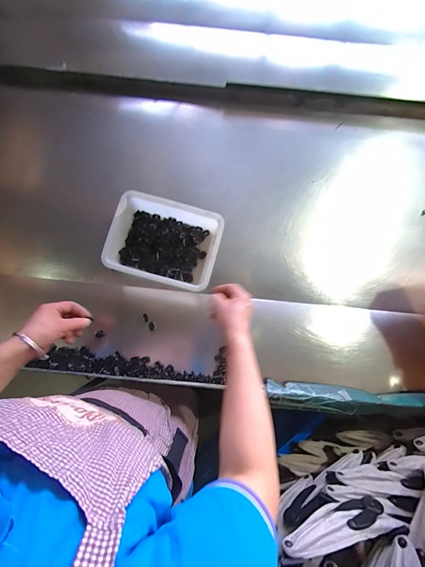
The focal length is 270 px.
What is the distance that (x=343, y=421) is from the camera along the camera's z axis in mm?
733

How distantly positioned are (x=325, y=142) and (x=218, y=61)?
516 mm

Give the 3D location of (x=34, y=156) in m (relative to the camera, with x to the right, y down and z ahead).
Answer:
(-0.594, -0.426, 0.910)

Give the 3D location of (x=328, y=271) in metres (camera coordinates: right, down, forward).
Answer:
(0.286, -0.029, 0.674)

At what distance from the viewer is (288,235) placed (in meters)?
0.69

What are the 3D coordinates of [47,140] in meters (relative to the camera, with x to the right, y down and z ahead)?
(-0.524, -0.454, 0.863)

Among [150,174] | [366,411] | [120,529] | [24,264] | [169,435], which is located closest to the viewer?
[120,529]

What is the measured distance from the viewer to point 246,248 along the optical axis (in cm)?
68.5

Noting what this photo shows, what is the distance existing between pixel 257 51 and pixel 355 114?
0.47 m

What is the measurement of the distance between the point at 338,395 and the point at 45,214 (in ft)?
3.82

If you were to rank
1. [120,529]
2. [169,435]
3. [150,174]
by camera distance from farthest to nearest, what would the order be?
[150,174] → [169,435] → [120,529]

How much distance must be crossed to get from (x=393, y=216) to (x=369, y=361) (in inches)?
15.17

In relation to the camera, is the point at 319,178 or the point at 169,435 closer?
the point at 169,435

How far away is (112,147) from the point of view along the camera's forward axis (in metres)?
0.93

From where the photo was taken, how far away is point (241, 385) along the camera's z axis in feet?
1.37

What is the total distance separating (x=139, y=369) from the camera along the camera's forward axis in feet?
1.95

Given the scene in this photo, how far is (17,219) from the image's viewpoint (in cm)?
102.3

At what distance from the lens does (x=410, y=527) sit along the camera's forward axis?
47.8 cm

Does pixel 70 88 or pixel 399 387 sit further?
pixel 70 88

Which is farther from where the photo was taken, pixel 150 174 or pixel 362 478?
pixel 150 174

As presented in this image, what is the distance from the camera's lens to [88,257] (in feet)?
2.11

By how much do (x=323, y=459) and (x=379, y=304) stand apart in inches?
15.24

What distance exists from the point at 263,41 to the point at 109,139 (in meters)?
0.64
